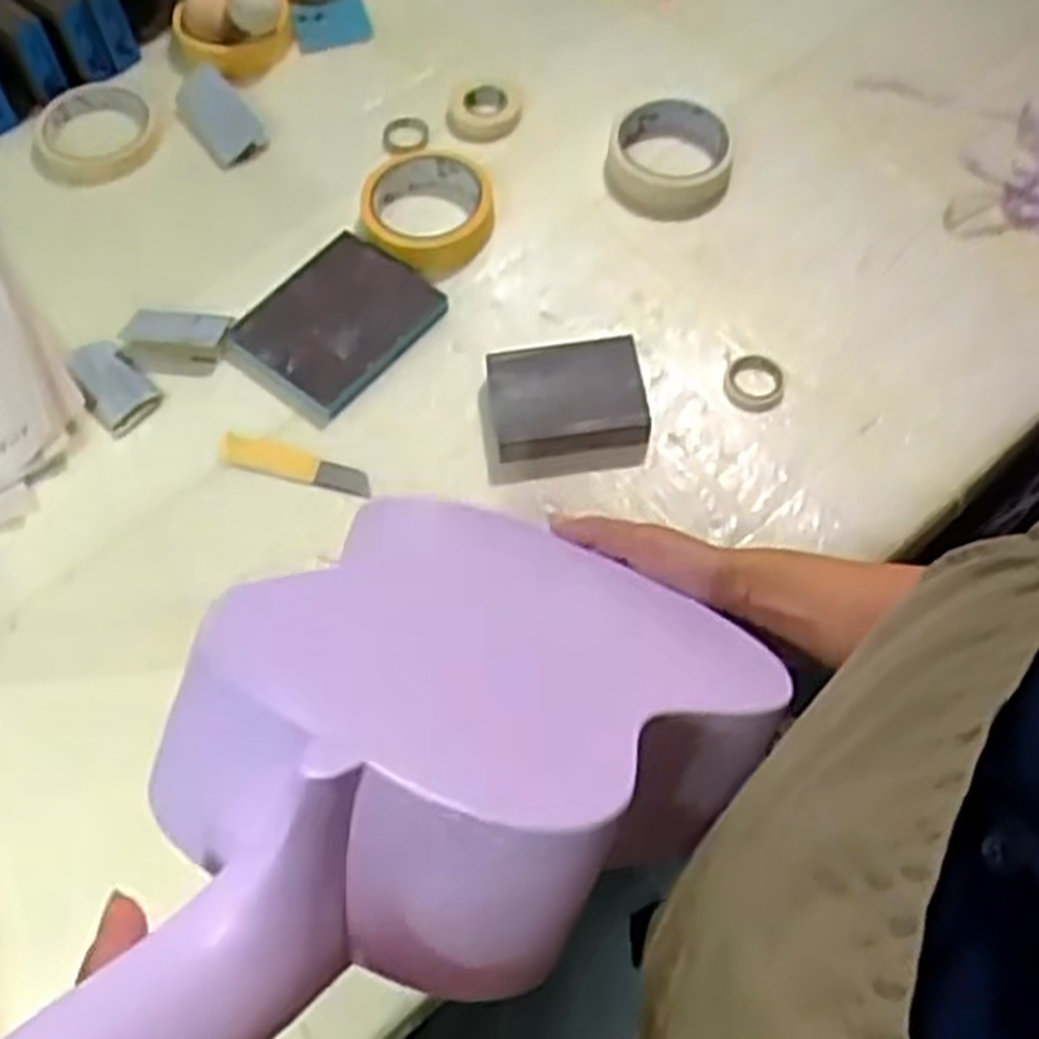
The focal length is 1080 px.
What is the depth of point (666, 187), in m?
0.74
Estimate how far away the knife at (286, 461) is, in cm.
67.8
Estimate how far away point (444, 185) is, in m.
0.72
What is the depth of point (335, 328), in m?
0.70
